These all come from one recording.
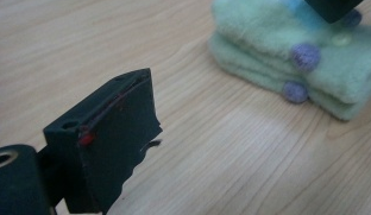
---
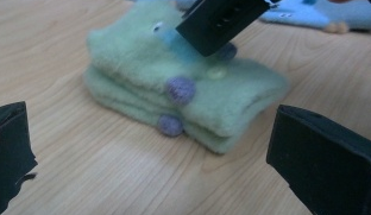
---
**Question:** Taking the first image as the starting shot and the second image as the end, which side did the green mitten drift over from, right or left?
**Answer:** right

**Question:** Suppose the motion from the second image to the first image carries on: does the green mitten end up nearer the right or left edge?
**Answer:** right

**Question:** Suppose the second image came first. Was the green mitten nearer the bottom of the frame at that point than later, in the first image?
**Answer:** yes

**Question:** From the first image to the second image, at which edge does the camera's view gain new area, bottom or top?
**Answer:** top

